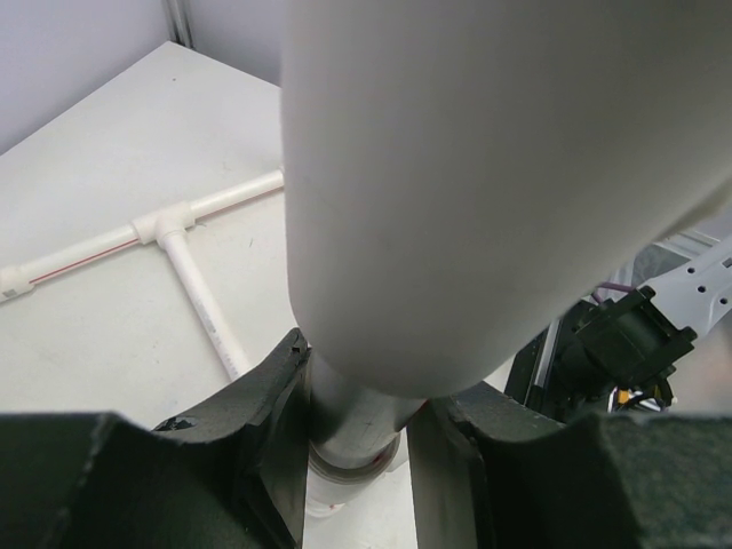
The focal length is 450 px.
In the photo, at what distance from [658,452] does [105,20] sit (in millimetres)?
765

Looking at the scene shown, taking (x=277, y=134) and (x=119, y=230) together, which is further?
(x=277, y=134)

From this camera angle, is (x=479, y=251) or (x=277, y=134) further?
(x=277, y=134)

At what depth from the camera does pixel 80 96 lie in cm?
60.8

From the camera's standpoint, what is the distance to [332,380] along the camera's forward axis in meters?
0.095

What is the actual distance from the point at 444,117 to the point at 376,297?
3.1cm

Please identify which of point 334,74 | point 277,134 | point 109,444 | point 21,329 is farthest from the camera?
point 277,134

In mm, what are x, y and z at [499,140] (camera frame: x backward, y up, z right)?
(-50, 16, 15)

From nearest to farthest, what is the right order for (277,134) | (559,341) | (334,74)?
1. (334,74)
2. (559,341)
3. (277,134)

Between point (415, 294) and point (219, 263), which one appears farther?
point (219, 263)

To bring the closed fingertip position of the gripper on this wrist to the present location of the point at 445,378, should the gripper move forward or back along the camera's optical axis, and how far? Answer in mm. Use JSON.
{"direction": "back", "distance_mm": 66}

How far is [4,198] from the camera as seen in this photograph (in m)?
0.511

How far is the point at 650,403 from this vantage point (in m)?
0.446

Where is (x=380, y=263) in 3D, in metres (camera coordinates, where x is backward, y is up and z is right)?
(-0.067, 0.003, 0.002)

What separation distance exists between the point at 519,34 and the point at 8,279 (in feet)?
1.808

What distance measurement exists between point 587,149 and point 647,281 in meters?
0.411

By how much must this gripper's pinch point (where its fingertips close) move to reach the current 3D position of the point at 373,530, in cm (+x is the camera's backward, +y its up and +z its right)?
(-24.1, -20.0, 0.6)

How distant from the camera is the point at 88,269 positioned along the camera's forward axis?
482mm

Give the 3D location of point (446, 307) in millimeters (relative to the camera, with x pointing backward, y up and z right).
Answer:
(-69, -4, 12)

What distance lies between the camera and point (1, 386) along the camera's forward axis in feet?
1.345

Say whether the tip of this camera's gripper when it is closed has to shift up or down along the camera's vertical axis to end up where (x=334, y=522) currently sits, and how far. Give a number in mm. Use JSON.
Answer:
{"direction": "down", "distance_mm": 20}

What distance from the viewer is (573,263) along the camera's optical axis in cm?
6.1

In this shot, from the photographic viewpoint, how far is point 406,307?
0.071 metres

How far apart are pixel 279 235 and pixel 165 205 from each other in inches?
5.61

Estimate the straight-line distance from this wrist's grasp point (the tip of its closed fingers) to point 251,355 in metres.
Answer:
0.335

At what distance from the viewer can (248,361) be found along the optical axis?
45.1cm
